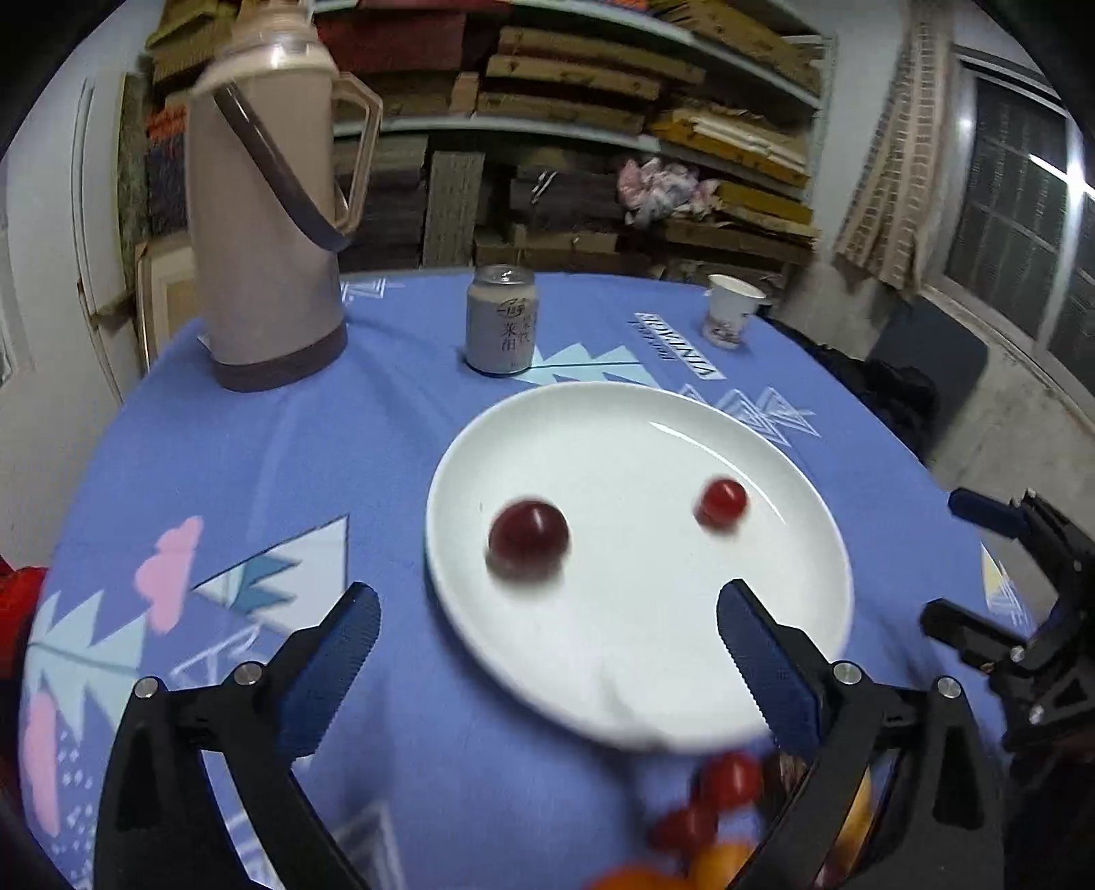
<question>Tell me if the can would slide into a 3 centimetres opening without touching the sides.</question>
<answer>No</answer>
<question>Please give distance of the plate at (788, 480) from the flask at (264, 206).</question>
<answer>45.4 centimetres</answer>
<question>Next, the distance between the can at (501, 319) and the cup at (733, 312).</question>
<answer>30.8 centimetres</answer>
